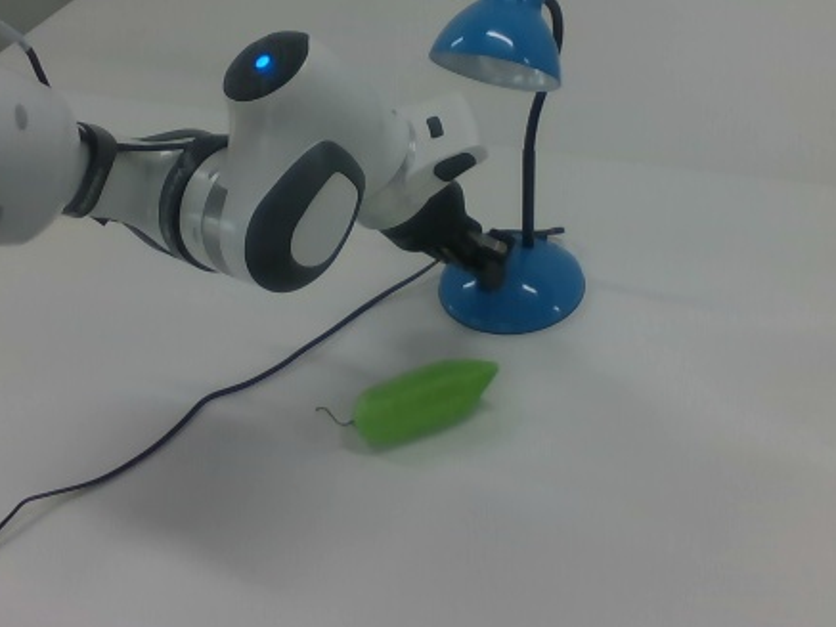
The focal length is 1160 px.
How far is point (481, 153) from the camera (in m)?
0.879
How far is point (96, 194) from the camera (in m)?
0.812
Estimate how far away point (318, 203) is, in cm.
79.5
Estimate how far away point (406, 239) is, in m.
0.932
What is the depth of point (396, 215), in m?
0.892
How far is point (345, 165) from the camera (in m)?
0.815
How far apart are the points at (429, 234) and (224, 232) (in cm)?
19.7
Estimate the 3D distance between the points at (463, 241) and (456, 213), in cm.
3.0
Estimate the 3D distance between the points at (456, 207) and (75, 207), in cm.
30.4
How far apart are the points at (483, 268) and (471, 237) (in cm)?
6.7
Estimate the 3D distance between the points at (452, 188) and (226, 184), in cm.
21.1
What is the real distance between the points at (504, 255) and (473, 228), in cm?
3.3
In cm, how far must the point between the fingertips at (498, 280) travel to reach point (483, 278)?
3.2
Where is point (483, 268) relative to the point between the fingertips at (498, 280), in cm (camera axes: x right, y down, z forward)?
-1.9, -1.4, -4.4
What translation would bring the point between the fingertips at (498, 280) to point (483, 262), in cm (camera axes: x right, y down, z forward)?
-1.9, -1.9, -4.8
